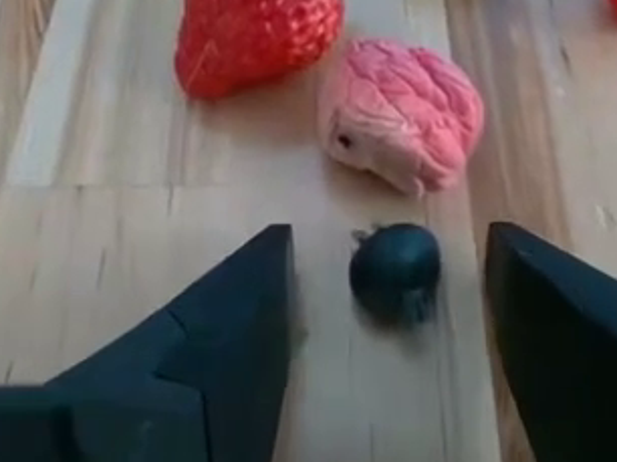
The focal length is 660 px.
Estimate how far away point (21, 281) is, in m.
0.112
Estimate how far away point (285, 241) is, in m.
0.096
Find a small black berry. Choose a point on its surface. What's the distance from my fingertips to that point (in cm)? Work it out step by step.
Where the fingertips would meet: at (400, 249), depth ≈ 10.9 cm
Small black berry: at (398, 271), depth ≈ 10.1 cm
Ahead = object depth − fingertip depth = 10.1 − 10.9 = -0.8 cm
Right of the fingertips ≈ -0.1 cm
Down from the fingertips ≈ 0.2 cm
Distance = √(ahead² + right² + down²) = √((-0.8)² + (-0.1)² + 0.2²) = 0.8 cm
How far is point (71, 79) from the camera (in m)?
0.134
